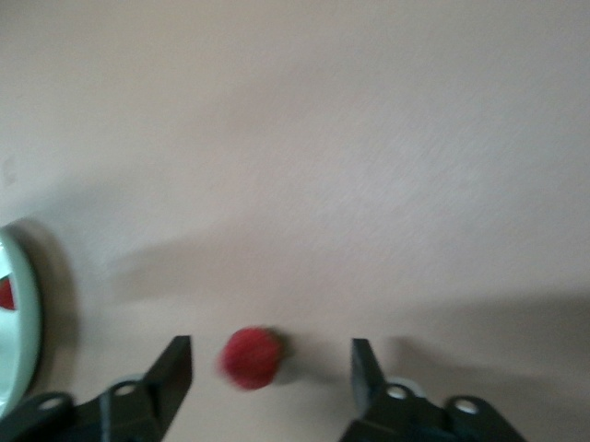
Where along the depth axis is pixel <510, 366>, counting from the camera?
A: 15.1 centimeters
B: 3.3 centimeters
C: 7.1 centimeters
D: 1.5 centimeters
A

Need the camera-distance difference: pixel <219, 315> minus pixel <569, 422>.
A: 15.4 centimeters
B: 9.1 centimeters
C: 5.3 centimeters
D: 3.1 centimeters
B

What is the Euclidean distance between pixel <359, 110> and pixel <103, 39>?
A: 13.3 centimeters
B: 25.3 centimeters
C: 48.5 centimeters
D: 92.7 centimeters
B

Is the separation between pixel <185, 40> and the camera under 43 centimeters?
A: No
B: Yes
B

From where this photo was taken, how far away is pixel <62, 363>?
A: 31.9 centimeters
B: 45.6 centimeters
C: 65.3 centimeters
A

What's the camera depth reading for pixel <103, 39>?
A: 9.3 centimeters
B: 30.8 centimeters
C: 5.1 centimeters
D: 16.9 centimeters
B

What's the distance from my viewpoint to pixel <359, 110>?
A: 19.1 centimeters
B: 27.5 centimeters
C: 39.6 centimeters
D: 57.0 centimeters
A

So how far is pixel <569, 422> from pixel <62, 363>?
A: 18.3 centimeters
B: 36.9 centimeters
B

